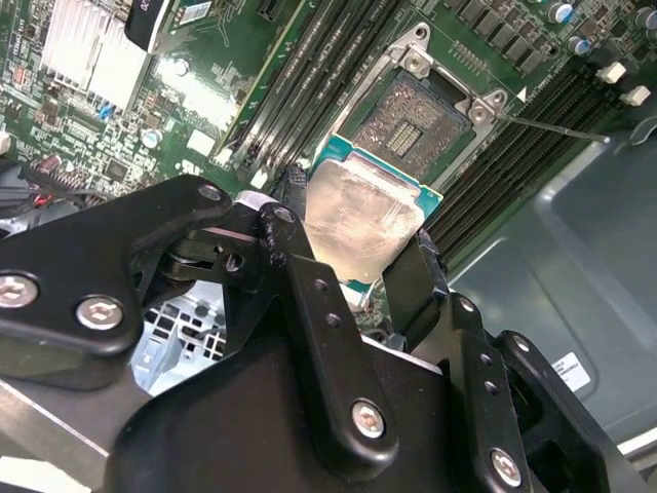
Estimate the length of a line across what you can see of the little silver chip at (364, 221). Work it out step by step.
True size ≈ 4.1 cm
Edges: (307, 187), (404, 246)
Apparent size = √((404 − 307)² + (246 − 187)²) = 114 px
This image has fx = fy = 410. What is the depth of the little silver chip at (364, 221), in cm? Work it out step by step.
Depth = focal length × true size / apparent size = 410 × 4.1 / 114 = 14.7 cm
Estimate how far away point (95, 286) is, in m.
0.064
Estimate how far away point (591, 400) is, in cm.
16.7
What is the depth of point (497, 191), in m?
0.249
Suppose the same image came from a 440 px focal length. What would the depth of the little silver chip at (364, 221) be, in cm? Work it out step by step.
Depth = focal length × true size / apparent size = 440 × 4.1 / 114 = 15.8 cm
